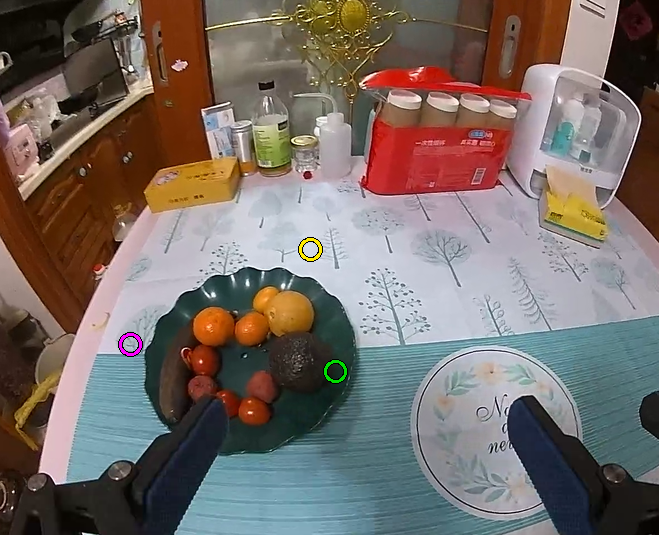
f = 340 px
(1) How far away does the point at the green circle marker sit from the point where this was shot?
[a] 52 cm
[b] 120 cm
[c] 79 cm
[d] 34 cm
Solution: [d] 34 cm
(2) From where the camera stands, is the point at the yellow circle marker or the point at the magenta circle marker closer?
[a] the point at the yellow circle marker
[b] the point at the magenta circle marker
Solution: [b] the point at the magenta circle marker
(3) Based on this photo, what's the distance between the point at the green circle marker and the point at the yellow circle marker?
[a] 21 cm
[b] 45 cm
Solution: [a] 21 cm
